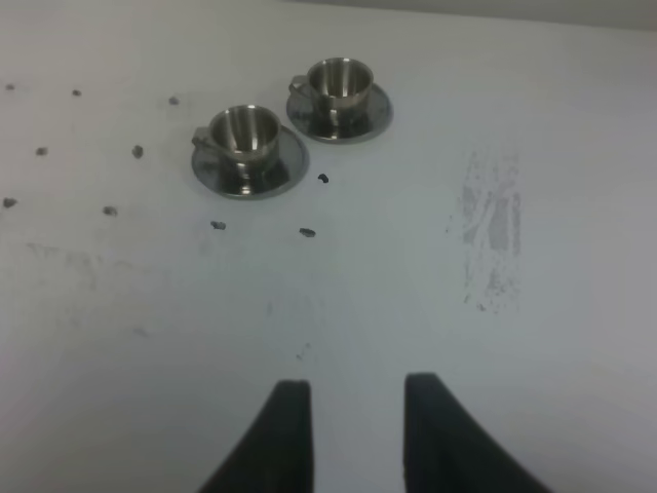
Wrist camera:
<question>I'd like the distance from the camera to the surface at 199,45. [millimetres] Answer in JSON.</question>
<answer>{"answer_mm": 653}</answer>
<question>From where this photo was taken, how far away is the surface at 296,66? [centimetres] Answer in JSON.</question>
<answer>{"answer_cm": 63}</answer>
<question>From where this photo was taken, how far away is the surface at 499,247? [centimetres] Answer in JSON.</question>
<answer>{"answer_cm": 47}</answer>
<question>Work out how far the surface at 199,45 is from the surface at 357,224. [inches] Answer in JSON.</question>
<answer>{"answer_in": 12}</answer>
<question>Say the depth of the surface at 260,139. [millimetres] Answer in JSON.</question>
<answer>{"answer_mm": 520}</answer>
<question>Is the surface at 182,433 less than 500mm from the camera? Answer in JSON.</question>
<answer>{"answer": true}</answer>
